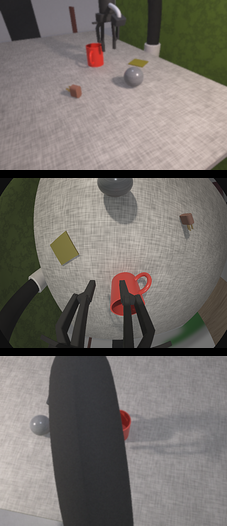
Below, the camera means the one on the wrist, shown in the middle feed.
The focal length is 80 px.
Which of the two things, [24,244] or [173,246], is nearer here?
[173,246]

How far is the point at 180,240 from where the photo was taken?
16.9 cm

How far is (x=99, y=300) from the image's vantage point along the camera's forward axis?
259 mm

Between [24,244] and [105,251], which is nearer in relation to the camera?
[105,251]

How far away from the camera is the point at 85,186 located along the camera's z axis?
124 millimetres

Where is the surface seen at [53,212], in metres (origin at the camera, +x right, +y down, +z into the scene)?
(-0.159, -0.135, 0.145)

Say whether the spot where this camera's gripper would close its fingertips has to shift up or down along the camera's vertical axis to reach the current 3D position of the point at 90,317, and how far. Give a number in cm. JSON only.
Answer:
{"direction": "down", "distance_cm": 22.7}

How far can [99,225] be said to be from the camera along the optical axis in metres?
0.17

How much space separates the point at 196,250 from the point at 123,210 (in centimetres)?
27.8

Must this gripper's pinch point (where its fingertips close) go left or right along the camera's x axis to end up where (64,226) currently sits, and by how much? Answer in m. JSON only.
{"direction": "left", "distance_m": 0.110}

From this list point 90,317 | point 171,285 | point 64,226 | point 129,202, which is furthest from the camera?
point 90,317

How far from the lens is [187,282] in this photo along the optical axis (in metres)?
0.23

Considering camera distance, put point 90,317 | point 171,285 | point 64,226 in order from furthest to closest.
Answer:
point 90,317 > point 171,285 > point 64,226

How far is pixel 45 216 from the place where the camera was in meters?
0.15

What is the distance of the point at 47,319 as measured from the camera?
0.36 meters

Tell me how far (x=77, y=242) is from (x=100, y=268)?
0.286ft

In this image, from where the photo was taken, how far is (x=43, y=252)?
192 mm

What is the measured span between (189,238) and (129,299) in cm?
25.2

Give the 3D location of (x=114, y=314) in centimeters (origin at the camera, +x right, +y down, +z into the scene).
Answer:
(0.2, 21.5, 29.6)

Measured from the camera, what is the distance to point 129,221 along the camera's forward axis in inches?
6.32

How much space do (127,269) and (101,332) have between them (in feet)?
1.66

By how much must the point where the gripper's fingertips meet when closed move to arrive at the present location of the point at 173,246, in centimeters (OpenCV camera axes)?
(17.3, -8.1, 3.9)

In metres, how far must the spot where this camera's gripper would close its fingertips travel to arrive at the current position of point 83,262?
0.10

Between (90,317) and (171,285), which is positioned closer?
(171,285)

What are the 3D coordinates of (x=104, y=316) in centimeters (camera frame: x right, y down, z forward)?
(-3.9, 24.2, 30.9)

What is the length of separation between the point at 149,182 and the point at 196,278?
1.337 ft

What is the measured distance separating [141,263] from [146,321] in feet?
0.51
